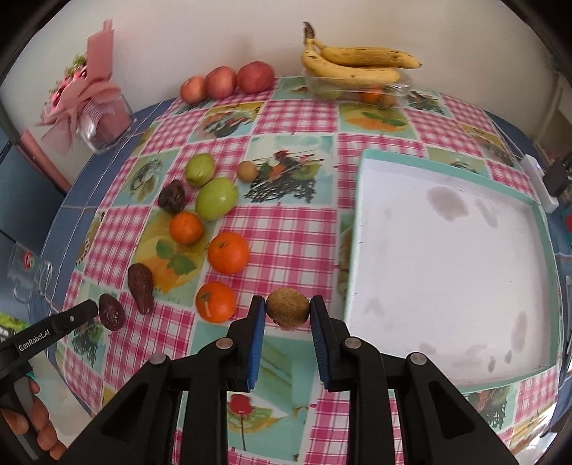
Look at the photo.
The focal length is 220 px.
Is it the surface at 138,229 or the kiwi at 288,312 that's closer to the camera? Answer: The kiwi at 288,312.
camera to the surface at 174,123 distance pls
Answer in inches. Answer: 14.3 in.
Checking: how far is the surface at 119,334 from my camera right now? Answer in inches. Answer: 7.5 in.
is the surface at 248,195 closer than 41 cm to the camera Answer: Yes.
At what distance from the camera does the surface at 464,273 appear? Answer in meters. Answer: 0.164 m.
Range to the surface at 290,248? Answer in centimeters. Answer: 20.9 cm.
